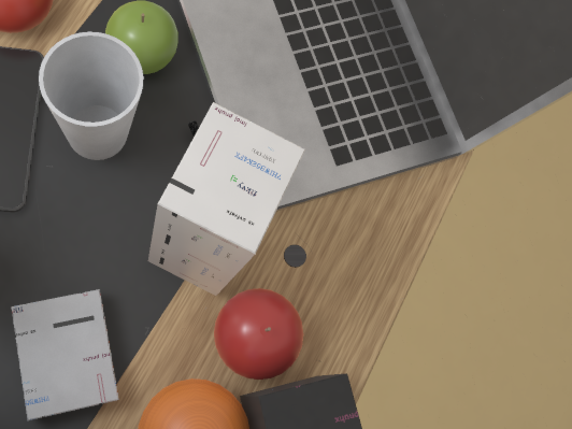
**Which is the more faraway one, the box at (x=222, y=199) or the coin at (x=295, y=256)? Answer in JSON.**
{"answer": "coin"}

**The spot at (x=503, y=62) to the coin at (x=295, y=256), how far (centimeters)? Answer in JSON.**
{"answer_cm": 23.4}

**which one is more distant the spot at (x=168, y=397) or the spot at (x=401, y=34)
Answer in JSON.**
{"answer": "spot at (x=401, y=34)"}

**So how far away from us is the spot at (x=74, y=52) in this picture (centimeters)? Answer in JSON.**
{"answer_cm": 51.3}

**Is the spot at (x=541, y=398) more in the foreground than the spot at (x=296, y=173)? Answer in JSON.**
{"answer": false}

**What's the straight distance from the spot at (x=541, y=398) over to the box at (x=222, y=199) (centimeters)? Answer in JSON.**
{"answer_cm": 133.2}

**Depth to the spot at (x=503, y=62), please. Give it in centimeters. Answer in JSON.**
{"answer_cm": 59.2}

**Give me the range from the camera to the spot at (x=247, y=346). Give it in centimeters. Answer in JSON.**
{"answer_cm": 52.1}

